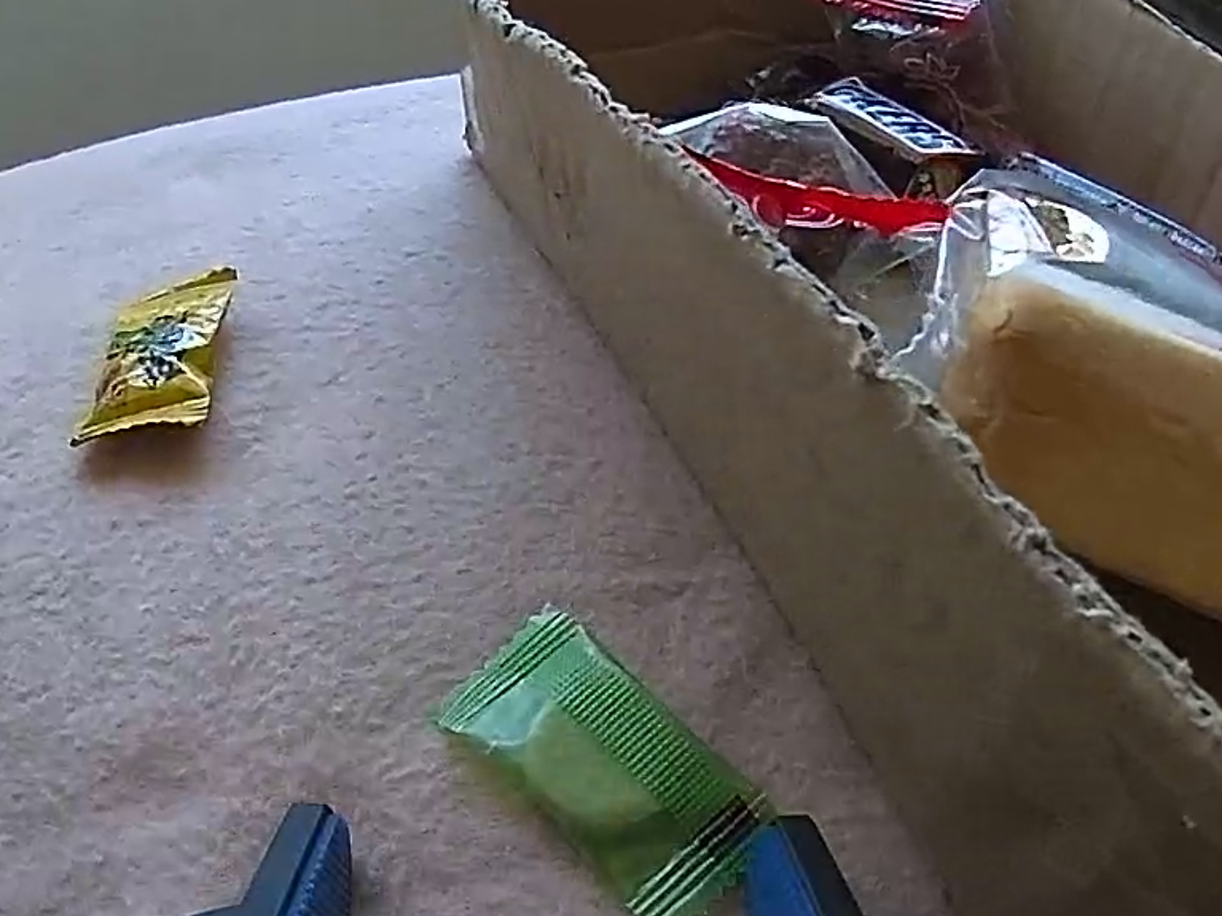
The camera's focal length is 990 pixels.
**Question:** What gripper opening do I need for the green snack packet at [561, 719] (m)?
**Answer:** 0.02m

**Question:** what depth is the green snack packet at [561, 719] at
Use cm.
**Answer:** 13cm

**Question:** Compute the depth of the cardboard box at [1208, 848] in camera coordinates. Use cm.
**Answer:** 6cm

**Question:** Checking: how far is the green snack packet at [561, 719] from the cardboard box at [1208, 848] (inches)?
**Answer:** 3in

